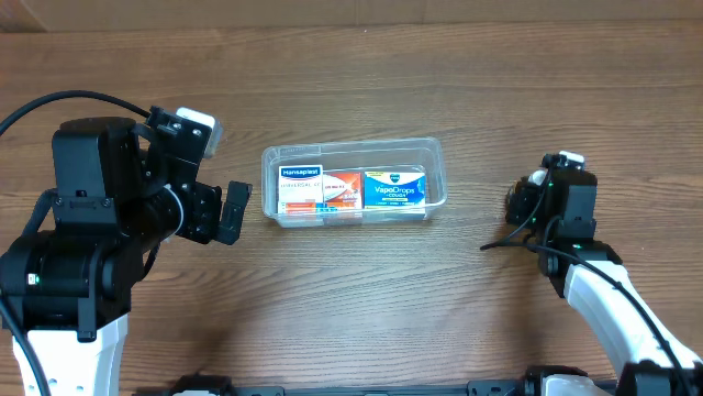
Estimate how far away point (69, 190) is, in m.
0.385
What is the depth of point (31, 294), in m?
0.344
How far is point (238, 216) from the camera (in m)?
0.526
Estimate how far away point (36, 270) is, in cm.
34.4
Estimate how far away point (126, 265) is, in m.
0.376
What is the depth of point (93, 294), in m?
0.344
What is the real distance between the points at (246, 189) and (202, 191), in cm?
4.4
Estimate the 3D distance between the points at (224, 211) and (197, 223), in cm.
3.0
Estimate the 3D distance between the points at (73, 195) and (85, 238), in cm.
4.7
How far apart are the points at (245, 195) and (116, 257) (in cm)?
17.9
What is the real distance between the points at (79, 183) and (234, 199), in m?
0.168
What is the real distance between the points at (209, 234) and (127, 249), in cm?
14.1
